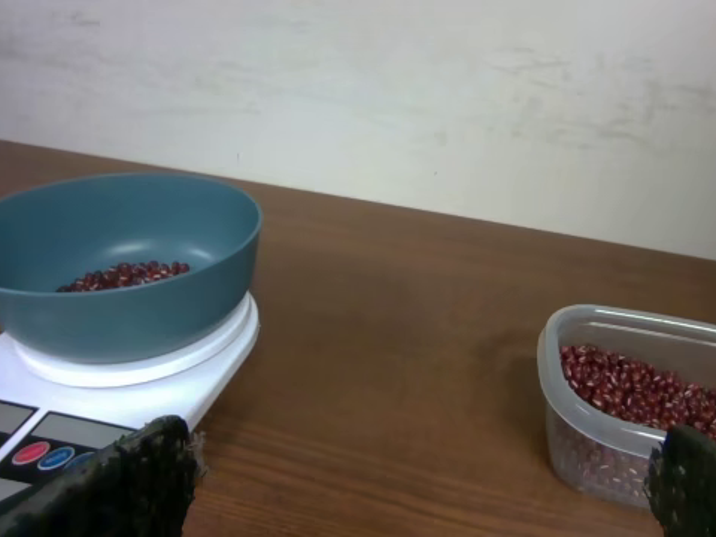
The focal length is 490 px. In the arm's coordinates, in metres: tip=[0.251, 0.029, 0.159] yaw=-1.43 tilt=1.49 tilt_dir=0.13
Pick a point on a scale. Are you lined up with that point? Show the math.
Scale: at (46, 396)
Going straight down, the gripper lands: below the image
Gap right in the image ≈ -0.209 m
Gap up in the image ≈ 0.140 m
Image right, in the arm's axes = (cos(yaw), sin(yaw)) = (cos(-1.43), sin(-1.43)) = (0.140, -0.990)
Image up, in the arm's axes = (-sin(yaw), cos(yaw)) = (0.990, 0.140)
Move = gap right · image right + gap up · image up = -0.209 · (0.140, -0.990) + 0.140 · (0.990, 0.140) = (0.109, 0.227) m
New position = tip + move = (0.251, 0.029) + (0.109, 0.227) = (0.360, 0.256) m
Length of the move = √(0.109² + 0.227²) = 0.252 m
Lined up (within 0.02 m)? 0.252 ≥ 0.02, so no
